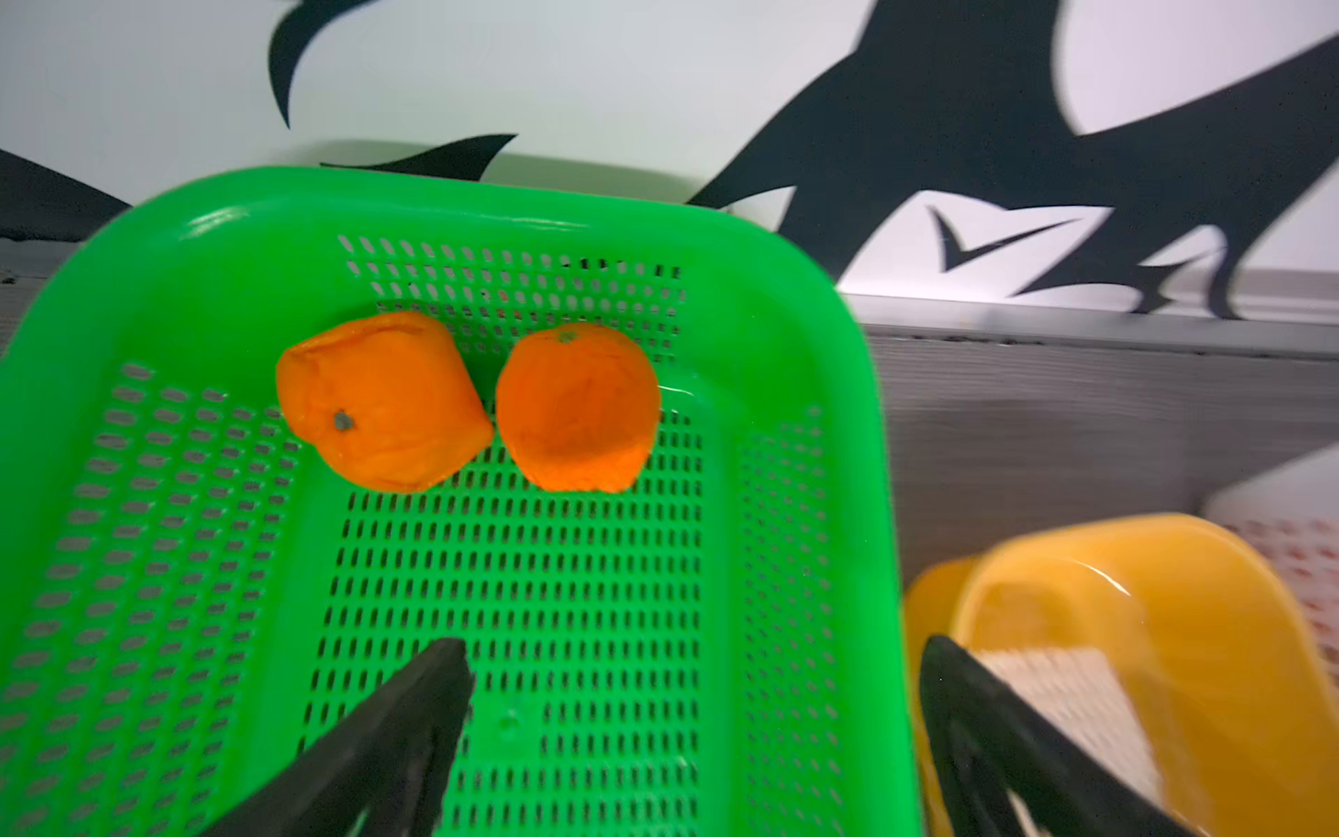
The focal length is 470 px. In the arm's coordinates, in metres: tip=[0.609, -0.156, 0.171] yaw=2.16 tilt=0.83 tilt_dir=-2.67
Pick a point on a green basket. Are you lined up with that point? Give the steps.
Green basket: pixel (789, 463)
Going straight down, the gripper lands at: (644, 622)
Offset right in the image ≈ 0.052 m
Offset up in the image ≈ 0.059 m
Image right, in the arm's axes = (cos(yaw), sin(yaw)) = (cos(2.16), sin(2.16)) = (-0.556, 0.831)
Image up, in the arm's axes = (-sin(yaw), cos(yaw)) = (-0.831, -0.556)
Move = offset right × image right + offset up × image up = 0.052 × (-0.556, 0.831) + 0.059 × (-0.831, -0.556) = (-0.078, 0.010) m
Target = tip + move = (0.609, -0.156) + (-0.078, 0.010) = (0.531, -0.146) m
Length of the move = √((-0.078)² + 0.010²) = 0.079 m
Lined up (within 0.02 m)? 0.079 ≥ 0.02, so no
